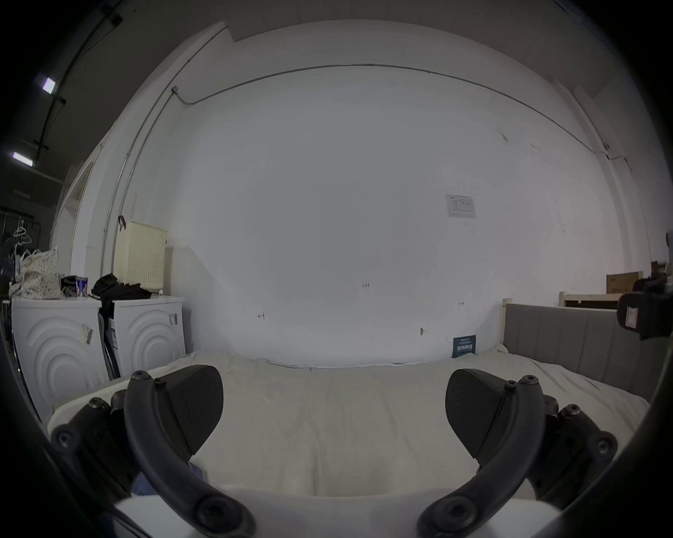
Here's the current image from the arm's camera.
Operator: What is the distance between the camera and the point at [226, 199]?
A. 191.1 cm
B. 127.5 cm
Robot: B. 127.5 cm
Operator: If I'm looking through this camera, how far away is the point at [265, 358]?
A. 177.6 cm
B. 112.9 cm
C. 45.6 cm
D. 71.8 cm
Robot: B. 112.9 cm
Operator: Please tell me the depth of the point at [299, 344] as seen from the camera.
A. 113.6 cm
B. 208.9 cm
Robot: A. 113.6 cm
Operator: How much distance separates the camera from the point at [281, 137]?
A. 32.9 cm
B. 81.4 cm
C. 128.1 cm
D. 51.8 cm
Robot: C. 128.1 cm
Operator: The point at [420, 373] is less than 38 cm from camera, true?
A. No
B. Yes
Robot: A. No
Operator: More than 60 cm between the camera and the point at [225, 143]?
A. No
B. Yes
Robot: B. Yes
